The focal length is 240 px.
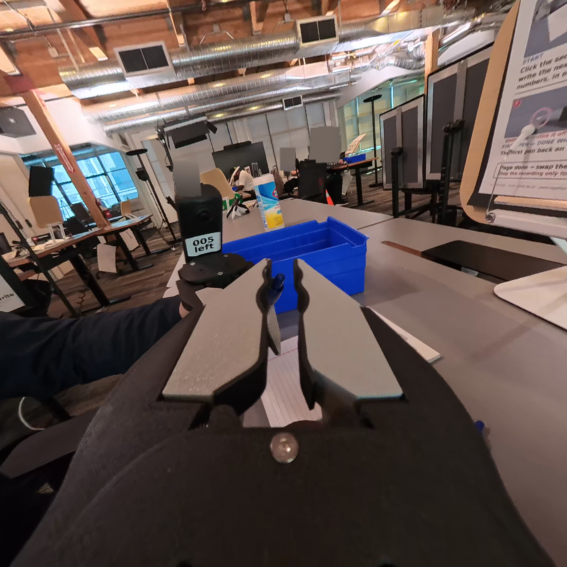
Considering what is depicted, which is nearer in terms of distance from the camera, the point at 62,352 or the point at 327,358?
the point at 327,358

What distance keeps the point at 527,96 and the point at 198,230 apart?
0.374 metres

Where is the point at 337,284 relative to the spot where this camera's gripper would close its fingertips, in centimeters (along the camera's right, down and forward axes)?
(9.4, 1.6, 25.8)

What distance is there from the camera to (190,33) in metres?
3.649

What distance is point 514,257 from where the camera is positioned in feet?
1.376

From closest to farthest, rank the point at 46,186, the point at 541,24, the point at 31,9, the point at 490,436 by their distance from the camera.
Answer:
the point at 490,436
the point at 541,24
the point at 46,186
the point at 31,9

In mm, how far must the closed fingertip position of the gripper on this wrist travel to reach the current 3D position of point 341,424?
108

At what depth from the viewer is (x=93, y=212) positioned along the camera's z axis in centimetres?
420.7

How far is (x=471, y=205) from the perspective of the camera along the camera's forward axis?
0.324 m

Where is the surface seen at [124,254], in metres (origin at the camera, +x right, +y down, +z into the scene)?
(-2.579, -0.468, 3.865)

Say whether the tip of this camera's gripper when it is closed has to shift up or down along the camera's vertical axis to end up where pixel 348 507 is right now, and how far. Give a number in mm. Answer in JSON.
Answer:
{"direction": "down", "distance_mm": 54}

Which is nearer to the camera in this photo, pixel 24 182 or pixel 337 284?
pixel 337 284

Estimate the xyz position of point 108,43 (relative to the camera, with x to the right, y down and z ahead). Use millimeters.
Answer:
(-2532, -3483, 3449)

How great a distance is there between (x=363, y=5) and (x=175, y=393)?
6.156 meters

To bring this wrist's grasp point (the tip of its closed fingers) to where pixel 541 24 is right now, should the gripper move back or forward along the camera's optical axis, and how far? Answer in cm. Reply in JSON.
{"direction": "forward", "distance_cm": 7.7}

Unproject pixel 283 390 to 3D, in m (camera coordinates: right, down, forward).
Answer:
(0.000, 0.125, 0.278)

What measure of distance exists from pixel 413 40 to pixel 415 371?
268.57 inches

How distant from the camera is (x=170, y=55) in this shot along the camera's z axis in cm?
339.7

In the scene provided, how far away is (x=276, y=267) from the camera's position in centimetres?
37.7

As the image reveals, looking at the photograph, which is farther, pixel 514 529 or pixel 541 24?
pixel 541 24

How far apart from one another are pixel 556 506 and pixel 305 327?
22.1 cm

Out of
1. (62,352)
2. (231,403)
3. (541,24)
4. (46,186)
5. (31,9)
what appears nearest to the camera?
(231,403)

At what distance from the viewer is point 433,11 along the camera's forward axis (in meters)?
3.920

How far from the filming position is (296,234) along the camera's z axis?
22.31 inches

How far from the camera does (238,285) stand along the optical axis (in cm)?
10.8

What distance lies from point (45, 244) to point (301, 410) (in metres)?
2.660

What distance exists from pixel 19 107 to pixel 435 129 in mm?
6449
